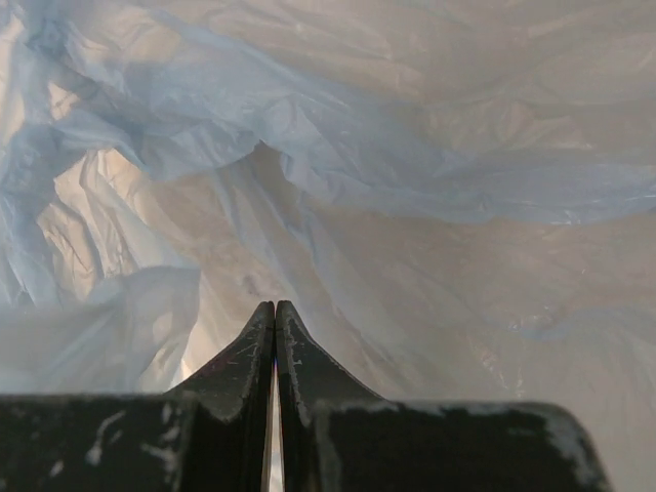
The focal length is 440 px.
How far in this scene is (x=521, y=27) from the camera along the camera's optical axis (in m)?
0.17

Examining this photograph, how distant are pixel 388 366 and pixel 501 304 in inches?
2.02

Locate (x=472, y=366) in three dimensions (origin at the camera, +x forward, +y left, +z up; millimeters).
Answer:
(183, -57, -49)

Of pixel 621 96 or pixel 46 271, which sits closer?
pixel 621 96

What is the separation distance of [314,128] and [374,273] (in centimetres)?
6.9

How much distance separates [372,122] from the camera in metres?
0.19

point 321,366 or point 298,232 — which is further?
point 298,232

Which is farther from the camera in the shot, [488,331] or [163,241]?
[163,241]

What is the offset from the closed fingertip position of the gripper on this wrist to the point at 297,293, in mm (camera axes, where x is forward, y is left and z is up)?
(53, -3, 0)

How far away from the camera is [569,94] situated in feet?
0.54

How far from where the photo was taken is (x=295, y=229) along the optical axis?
0.21 meters

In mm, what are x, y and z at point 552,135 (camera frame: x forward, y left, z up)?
(168, -81, 40)

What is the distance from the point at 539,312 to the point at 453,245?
4.0cm

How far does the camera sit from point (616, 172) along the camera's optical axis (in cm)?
16.2

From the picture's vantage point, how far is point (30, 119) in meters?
0.26

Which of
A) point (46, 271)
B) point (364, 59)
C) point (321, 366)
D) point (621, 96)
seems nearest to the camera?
point (321, 366)

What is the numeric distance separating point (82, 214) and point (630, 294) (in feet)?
0.86

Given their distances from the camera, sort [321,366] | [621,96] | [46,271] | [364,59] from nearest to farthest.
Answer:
1. [321,366]
2. [621,96]
3. [364,59]
4. [46,271]

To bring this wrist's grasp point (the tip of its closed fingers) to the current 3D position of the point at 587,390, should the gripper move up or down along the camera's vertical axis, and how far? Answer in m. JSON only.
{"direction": "down", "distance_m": 0.030}

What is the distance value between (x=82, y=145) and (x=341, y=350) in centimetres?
18.9

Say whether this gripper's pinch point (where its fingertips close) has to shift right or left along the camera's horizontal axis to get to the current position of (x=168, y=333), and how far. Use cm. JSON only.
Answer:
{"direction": "left", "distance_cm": 6.4}

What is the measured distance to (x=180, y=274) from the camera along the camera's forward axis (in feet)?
0.71

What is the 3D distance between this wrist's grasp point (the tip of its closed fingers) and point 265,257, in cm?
6.4

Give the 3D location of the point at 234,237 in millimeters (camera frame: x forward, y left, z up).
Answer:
(213, 46, 4)

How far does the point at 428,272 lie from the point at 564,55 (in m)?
0.09

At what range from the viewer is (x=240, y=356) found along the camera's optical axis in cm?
9.4

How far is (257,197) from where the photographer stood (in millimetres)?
211
